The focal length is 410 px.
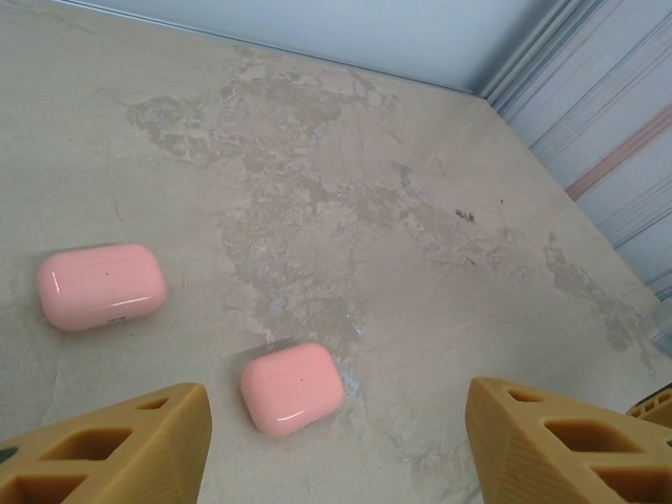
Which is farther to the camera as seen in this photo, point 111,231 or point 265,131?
point 265,131

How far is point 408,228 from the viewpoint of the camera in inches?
16.14

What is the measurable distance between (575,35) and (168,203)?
76.7 cm

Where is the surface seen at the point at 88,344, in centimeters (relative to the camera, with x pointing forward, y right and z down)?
(21.4, -12.8, 5.0)

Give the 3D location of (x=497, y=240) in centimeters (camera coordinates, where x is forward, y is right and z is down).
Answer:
(47.9, 19.4, -1.0)

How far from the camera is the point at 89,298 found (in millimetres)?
209

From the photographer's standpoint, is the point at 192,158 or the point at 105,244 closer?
the point at 105,244

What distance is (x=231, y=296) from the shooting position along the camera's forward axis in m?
0.27

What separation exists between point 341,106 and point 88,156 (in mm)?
303

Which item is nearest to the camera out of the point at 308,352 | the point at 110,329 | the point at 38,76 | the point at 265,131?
the point at 110,329

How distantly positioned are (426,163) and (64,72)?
385 millimetres

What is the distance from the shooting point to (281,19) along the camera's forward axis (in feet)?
1.91

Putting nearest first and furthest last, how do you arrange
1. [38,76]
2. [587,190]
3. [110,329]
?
[110,329] < [38,76] < [587,190]

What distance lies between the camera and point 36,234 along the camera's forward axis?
0.23 metres

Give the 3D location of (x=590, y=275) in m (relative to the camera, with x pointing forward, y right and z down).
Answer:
(0.540, 0.344, 0.035)

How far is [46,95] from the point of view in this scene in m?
0.30

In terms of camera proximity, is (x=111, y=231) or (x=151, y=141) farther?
(x=151, y=141)

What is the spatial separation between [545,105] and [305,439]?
0.77 meters

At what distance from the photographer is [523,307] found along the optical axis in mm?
421

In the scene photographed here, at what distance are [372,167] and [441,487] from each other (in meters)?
0.31

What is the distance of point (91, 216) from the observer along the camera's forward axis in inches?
10.15

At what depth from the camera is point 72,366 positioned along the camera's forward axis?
8.04 inches

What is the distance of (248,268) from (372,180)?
0.19 meters
